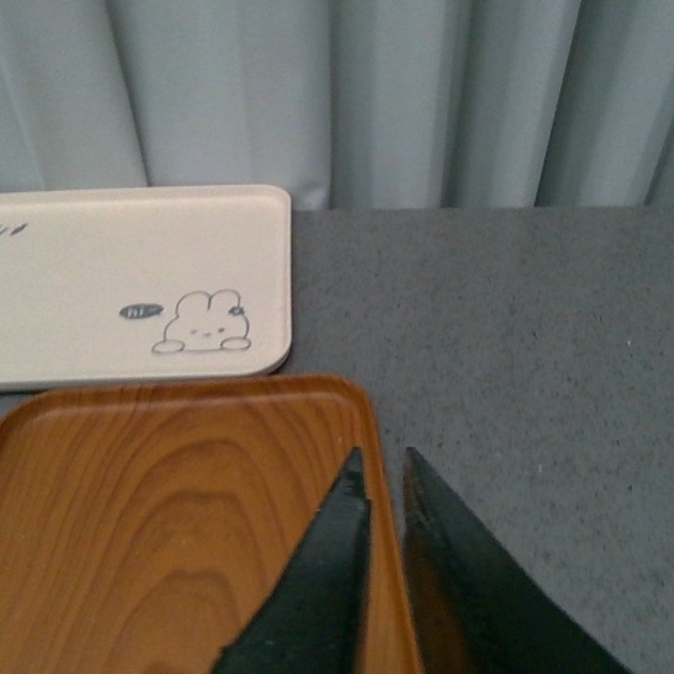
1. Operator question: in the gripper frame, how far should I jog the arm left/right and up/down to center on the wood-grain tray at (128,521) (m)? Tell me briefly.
Shift 0.108 meters left and 0.165 meters down.
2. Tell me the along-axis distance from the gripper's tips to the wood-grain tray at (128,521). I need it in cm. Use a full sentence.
The axial distance from the jaws to the wood-grain tray at (128,521) is 13.3 centimeters.
